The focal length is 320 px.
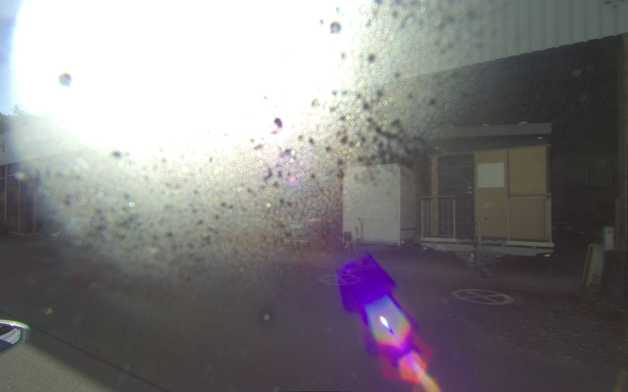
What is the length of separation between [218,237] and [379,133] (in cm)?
895

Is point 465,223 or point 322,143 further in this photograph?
point 322,143

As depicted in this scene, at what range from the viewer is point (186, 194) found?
497 inches

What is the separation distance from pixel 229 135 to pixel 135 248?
7842mm

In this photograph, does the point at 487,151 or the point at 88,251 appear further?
the point at 88,251

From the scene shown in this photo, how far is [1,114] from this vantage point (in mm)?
44639

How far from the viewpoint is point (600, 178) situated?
52.0 feet

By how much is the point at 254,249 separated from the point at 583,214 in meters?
16.5

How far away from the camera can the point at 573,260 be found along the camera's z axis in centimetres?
842

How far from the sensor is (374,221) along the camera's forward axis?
8.02 metres

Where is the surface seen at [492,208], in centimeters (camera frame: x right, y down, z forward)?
(416, 16, 750)

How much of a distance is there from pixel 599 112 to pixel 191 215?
51.1ft

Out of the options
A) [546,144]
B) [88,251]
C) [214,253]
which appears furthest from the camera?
[88,251]

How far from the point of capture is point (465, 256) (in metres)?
6.27

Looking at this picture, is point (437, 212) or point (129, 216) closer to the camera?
point (437, 212)

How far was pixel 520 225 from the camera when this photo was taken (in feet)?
23.5

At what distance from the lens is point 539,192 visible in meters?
7.02

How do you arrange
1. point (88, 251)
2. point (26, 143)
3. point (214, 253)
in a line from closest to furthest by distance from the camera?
point (214, 253) → point (88, 251) → point (26, 143)

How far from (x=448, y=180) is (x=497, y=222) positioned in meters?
1.47

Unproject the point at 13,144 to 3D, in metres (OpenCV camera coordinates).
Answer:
(-17.04, -3.15, 18.17)

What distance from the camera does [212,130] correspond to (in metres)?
16.3

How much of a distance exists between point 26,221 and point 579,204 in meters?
28.8

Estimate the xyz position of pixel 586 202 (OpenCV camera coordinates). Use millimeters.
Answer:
(13631, 16, 16084)
